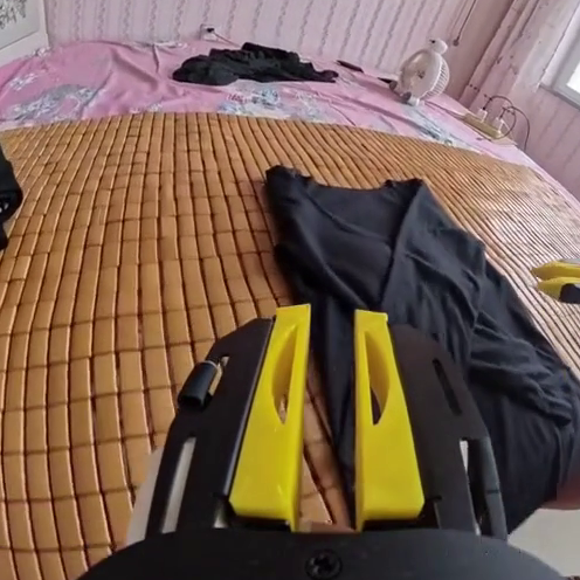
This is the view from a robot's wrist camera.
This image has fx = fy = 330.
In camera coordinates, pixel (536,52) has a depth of 164.9 cm.
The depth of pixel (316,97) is 117.7 cm.
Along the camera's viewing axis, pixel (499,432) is 36.4 cm out.
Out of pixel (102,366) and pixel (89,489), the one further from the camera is pixel (102,366).
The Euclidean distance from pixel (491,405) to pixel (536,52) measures 280.9 cm.
